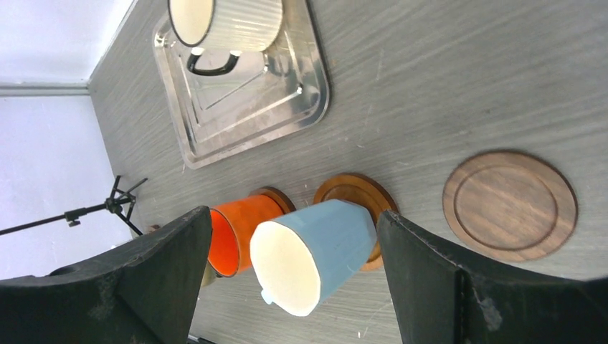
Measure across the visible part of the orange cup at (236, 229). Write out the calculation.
Real span: about 12.4 cm
Opposite edges: (210, 263), (269, 187)
Span in pixels = sqrt((269 - 210)^2 + (263 - 187)^2) = 96 px
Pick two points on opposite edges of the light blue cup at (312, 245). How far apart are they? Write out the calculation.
Real span: about 7.4 cm
Opposite edges: (301, 210), (329, 295)
Span in pixels = sqrt((329 - 301)^2 + (295 - 210)^2) = 89 px
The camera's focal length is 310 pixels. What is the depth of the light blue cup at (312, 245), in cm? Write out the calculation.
Distance = focal length * real span / span in pixels = 310 * 7.4 / 89 = 25.8 cm
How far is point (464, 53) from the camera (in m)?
0.243
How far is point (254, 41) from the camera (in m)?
0.350
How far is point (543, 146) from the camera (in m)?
0.222
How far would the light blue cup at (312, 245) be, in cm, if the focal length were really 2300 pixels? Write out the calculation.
Distance = focal length * real span / span in pixels = 2300 * 7.4 / 89 = 191.2 cm
